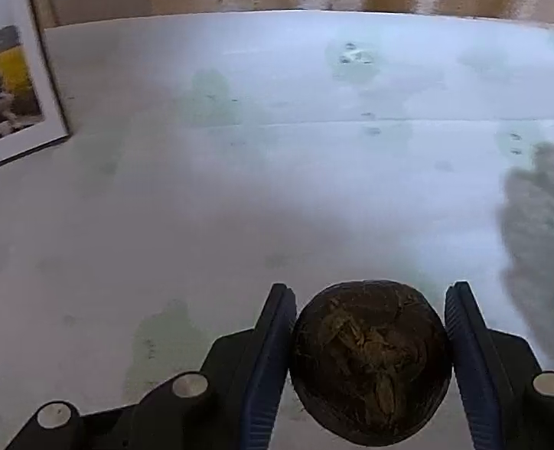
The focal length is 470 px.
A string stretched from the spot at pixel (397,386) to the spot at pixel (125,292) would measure 7.1 inches.
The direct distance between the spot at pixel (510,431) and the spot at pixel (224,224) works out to 8.4 inches.
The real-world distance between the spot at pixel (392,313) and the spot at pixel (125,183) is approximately 8.6 inches.
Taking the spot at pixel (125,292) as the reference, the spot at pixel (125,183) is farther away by 1.6 inches.
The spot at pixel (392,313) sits 4.2 inches from the camera.
